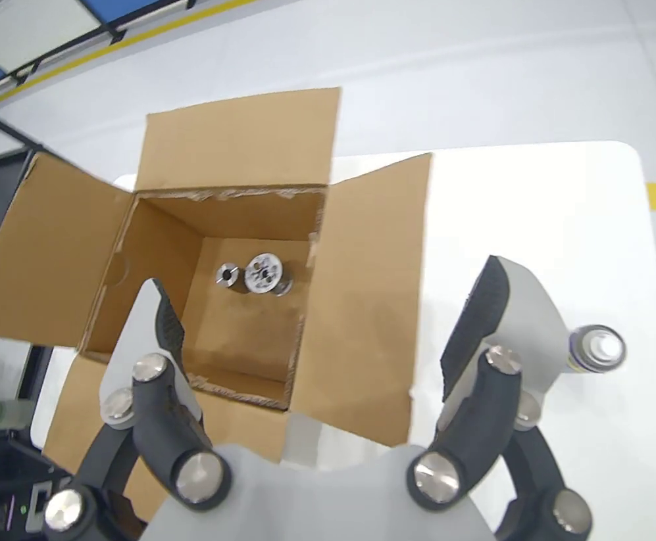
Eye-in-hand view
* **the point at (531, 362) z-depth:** 76 mm
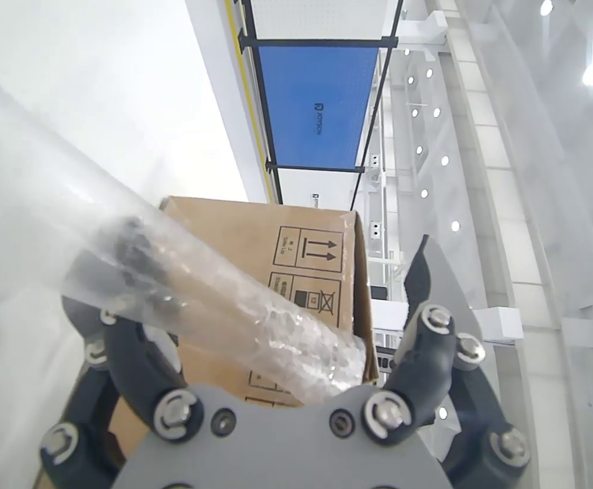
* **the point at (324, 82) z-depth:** 2296 mm
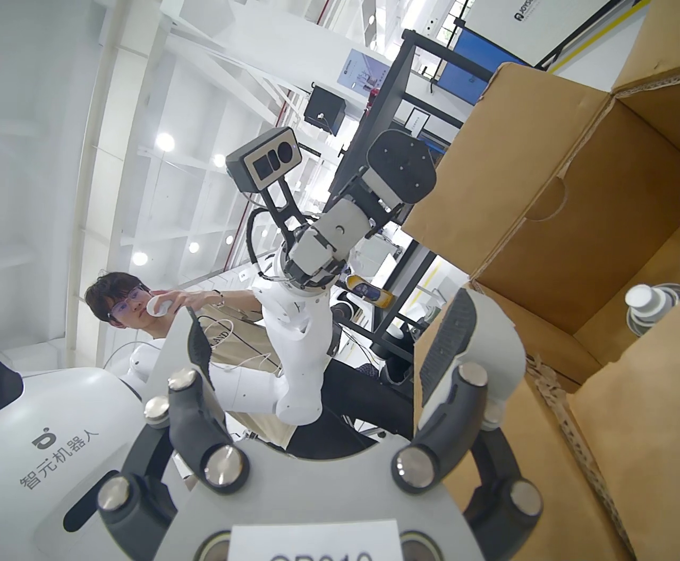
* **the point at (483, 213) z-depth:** 296 mm
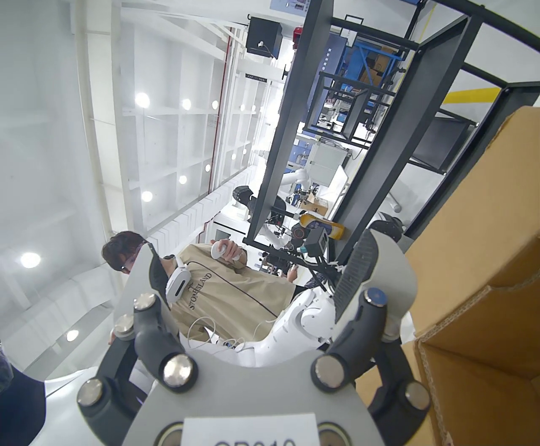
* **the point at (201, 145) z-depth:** 5019 mm
